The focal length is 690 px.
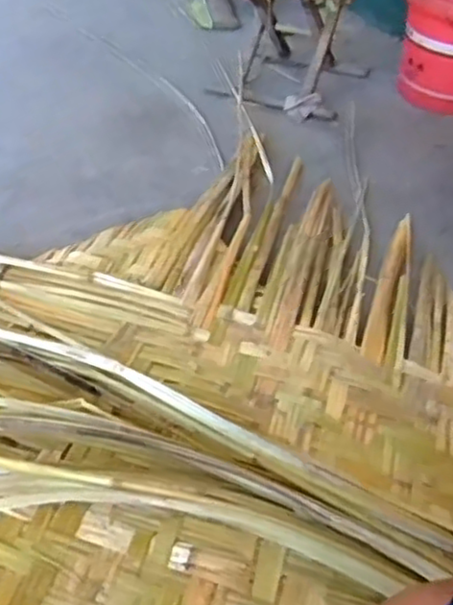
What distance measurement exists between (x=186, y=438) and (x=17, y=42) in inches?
60.11

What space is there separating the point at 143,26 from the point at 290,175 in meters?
0.935

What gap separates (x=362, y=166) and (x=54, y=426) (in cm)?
87.1

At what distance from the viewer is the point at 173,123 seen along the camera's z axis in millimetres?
1456

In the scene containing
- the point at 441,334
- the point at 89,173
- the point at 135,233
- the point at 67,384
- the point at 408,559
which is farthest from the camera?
the point at 89,173

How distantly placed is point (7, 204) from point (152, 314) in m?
0.419

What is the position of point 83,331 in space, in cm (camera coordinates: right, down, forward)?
(-19.5, 3.4, 93.9)

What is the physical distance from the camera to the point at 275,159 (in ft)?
4.467

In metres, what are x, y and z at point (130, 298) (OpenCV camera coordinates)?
(-0.137, -0.012, 0.975)

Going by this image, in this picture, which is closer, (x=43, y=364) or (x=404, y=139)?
(x=43, y=364)

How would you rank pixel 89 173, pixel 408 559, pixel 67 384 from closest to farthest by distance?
pixel 408 559 < pixel 67 384 < pixel 89 173

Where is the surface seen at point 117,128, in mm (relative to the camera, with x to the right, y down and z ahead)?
(-242, -391, 1472)

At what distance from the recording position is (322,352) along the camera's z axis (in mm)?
936

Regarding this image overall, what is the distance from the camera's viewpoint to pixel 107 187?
1.282 metres

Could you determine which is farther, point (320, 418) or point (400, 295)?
point (400, 295)

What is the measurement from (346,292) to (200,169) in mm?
437

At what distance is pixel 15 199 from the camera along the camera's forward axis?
1.200 metres

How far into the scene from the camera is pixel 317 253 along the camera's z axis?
1.096 metres

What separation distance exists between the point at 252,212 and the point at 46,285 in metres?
0.374

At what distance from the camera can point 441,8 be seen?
1.393 m

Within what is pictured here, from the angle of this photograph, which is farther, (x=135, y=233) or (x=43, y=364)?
(x=135, y=233)

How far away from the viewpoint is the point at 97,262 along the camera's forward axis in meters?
1.050

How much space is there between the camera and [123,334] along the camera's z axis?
0.937 m
